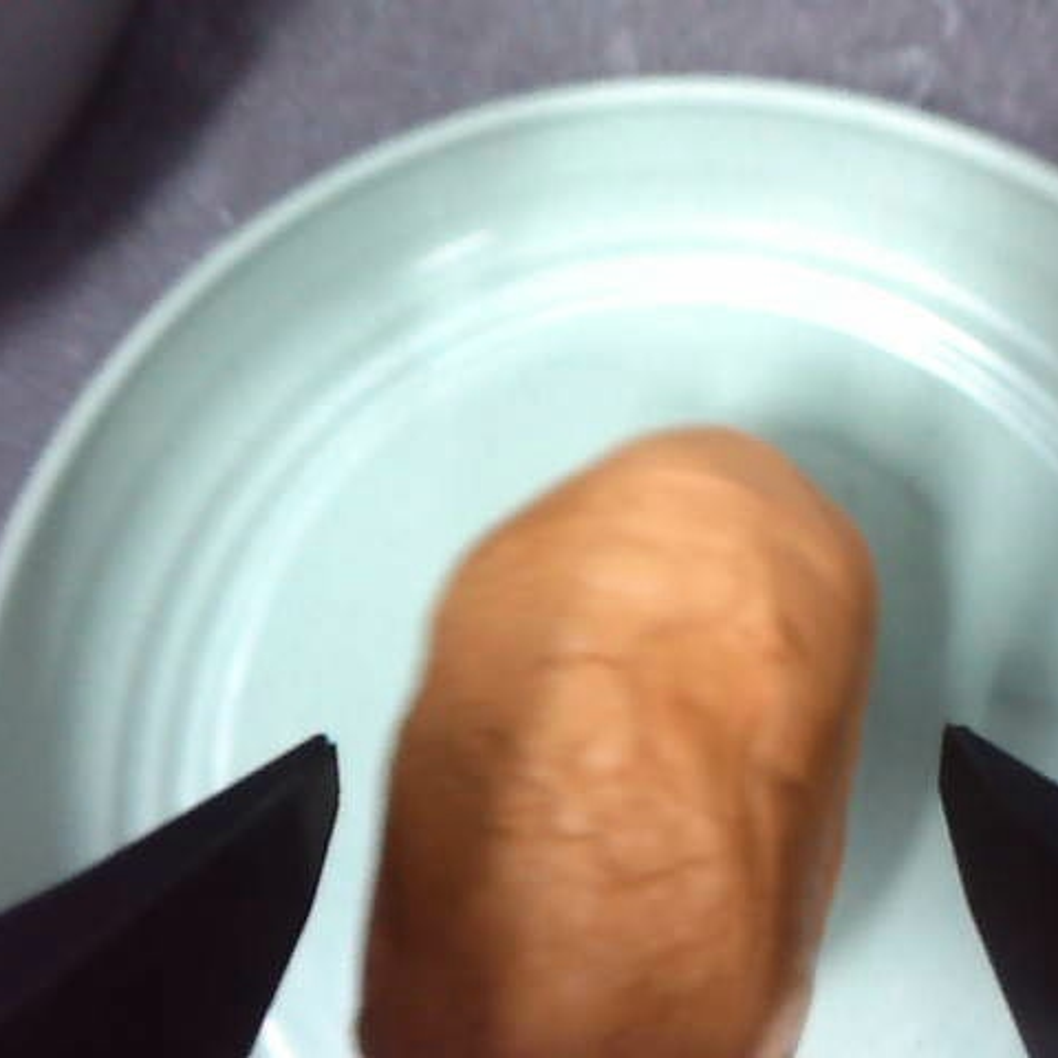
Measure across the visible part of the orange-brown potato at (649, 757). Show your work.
Real span ≈ 4.9 cm
Endpoints: (406, 721), (847, 788)
Apparent span = √((847 - 406)² + (788 - 721)²) = 446 px
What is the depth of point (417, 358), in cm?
16.2
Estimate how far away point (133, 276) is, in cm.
18.6
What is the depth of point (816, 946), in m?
0.110
